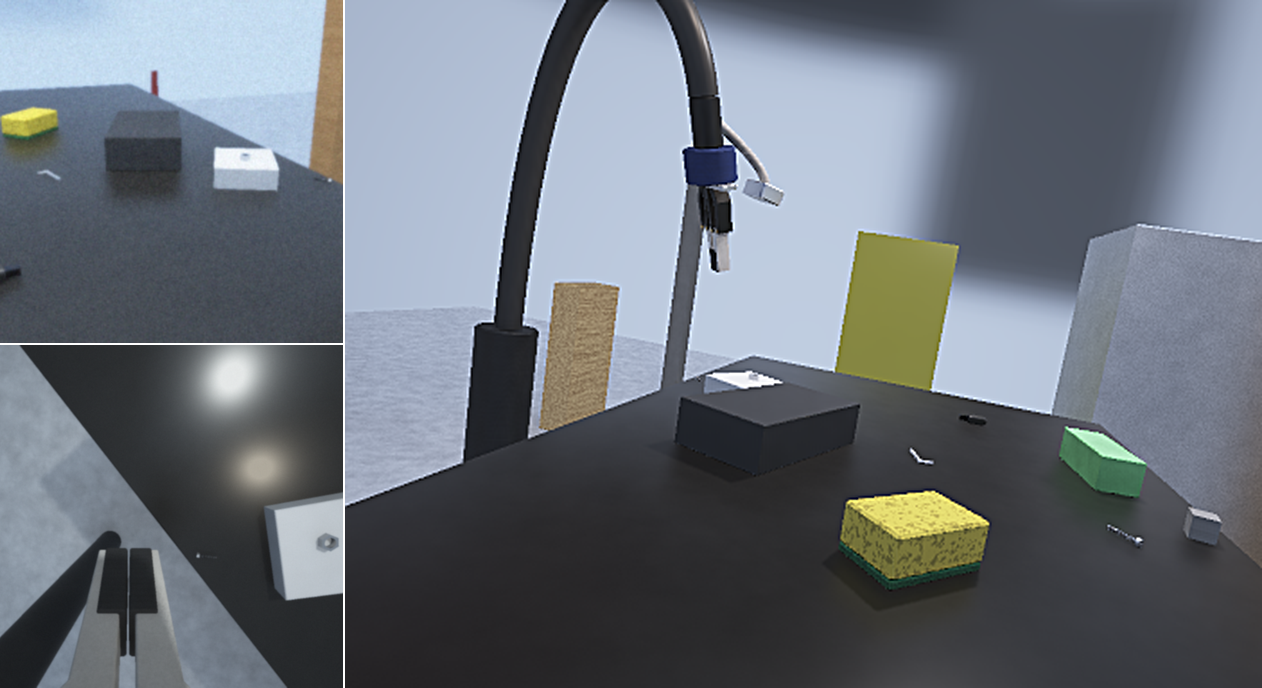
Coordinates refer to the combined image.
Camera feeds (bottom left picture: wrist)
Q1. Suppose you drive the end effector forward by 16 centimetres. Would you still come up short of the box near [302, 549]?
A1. No.

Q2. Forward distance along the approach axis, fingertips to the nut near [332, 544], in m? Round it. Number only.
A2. 0.10

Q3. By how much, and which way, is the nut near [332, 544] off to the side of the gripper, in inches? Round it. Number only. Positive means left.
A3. -7

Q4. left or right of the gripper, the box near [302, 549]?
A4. right

